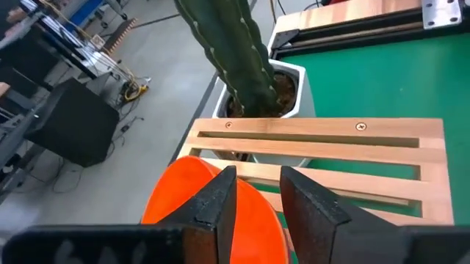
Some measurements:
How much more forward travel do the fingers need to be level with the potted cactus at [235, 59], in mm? 176 millimeters
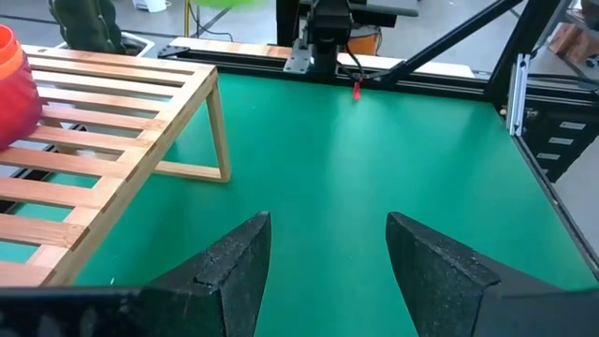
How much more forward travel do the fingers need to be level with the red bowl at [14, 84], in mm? 118 millimeters
